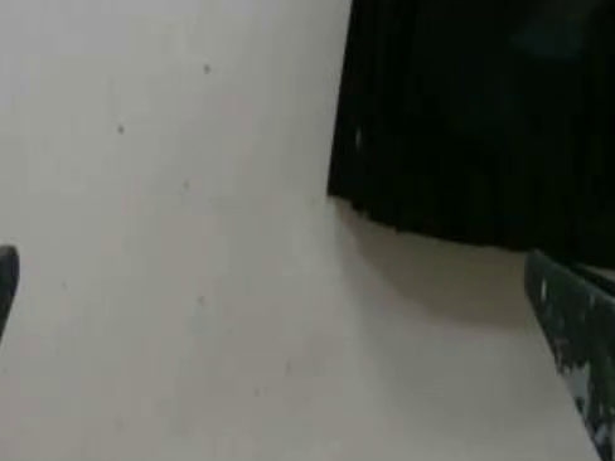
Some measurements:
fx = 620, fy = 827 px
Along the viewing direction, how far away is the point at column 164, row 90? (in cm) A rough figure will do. 47 cm
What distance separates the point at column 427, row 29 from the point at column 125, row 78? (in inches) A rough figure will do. 9 in
